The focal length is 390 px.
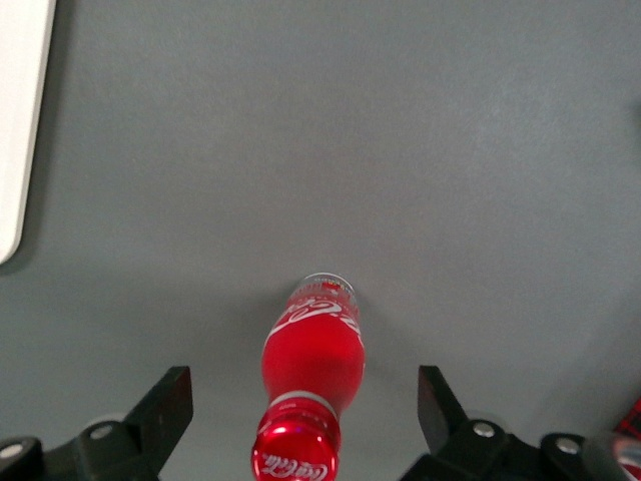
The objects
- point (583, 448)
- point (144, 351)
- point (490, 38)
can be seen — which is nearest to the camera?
point (583, 448)

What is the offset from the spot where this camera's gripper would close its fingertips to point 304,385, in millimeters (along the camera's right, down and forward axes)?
(1, 8, 10)

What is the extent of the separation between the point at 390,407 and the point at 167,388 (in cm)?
23.2

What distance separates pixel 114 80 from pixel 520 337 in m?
0.37

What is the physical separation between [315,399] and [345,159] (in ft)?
0.63

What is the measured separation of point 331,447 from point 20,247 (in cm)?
30.3

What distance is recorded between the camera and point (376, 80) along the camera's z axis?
0.944ft

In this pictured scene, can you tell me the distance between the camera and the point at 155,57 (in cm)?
28.8

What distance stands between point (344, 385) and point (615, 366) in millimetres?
262

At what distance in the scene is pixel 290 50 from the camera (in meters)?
0.29

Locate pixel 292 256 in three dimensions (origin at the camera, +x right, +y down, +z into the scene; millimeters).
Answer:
(-25, 12, 301)

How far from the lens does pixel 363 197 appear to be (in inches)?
11.66

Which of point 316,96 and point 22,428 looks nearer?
point 316,96

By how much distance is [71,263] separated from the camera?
0.994 ft

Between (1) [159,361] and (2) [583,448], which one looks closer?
(2) [583,448]

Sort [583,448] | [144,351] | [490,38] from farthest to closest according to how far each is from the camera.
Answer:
1. [144,351]
2. [490,38]
3. [583,448]

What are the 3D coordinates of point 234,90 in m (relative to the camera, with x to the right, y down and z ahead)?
(-0.068, -0.113, 0.289)

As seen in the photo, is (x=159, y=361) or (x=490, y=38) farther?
(x=159, y=361)

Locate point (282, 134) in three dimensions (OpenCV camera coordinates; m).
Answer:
(-0.032, -0.081, 0.292)

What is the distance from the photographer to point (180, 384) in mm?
134

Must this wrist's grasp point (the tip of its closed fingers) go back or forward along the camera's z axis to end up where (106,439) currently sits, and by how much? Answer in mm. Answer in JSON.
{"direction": "back", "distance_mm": 59}

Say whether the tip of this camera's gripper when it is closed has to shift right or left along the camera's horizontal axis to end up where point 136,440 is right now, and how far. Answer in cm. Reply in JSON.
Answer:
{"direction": "left", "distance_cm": 4.2}

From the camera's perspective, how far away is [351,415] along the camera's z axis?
1.024ft

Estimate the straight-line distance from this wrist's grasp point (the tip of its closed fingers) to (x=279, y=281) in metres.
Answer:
0.15

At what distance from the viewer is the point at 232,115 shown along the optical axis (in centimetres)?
29.1

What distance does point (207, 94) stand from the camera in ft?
0.95

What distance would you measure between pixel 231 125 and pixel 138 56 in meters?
0.09
